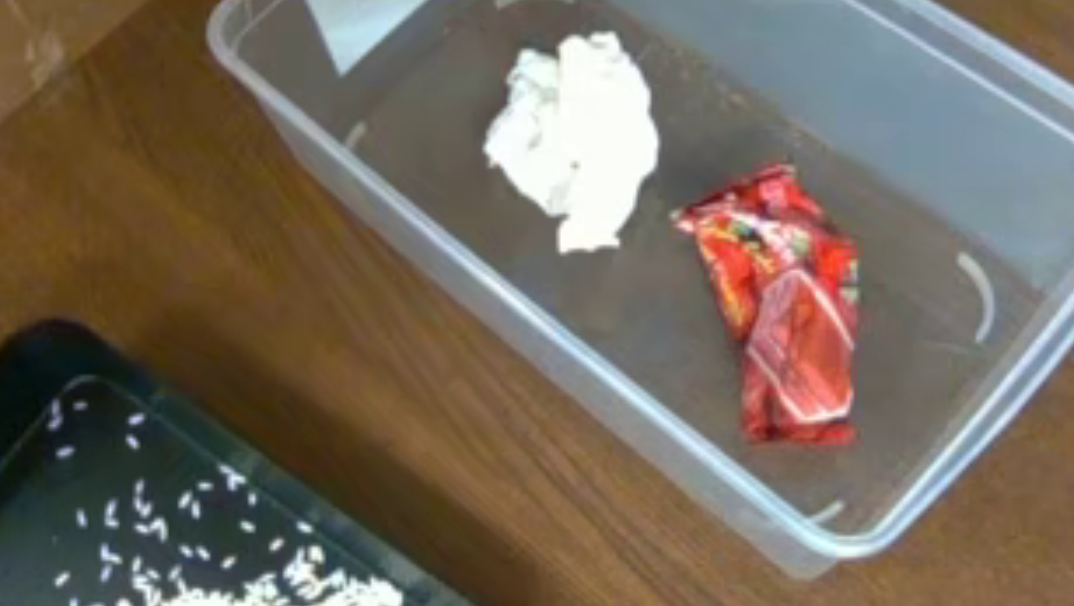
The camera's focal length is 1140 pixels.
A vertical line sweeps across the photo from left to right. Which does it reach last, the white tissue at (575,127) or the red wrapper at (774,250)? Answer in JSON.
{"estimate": "the red wrapper"}
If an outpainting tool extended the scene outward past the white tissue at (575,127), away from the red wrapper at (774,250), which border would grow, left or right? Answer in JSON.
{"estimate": "left"}
